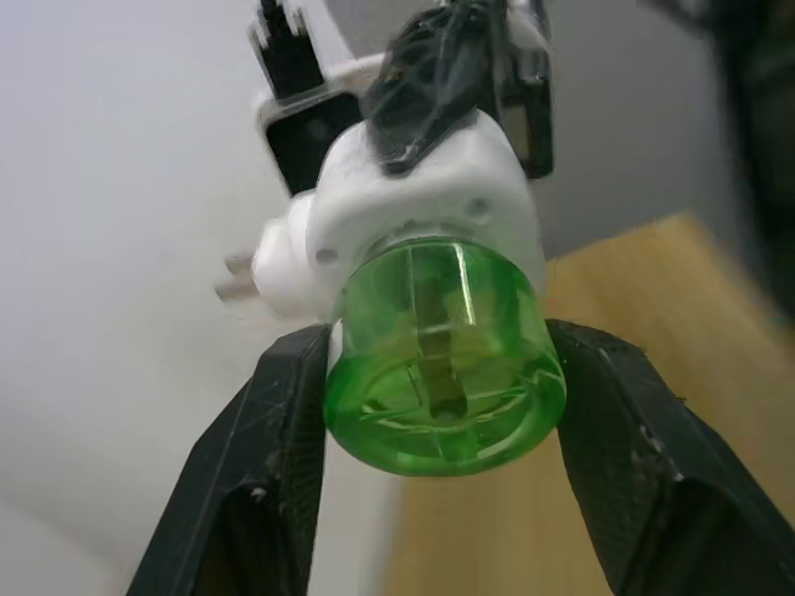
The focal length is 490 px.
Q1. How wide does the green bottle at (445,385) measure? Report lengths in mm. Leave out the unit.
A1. 35

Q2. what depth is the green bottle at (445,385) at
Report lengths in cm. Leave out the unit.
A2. 7.9

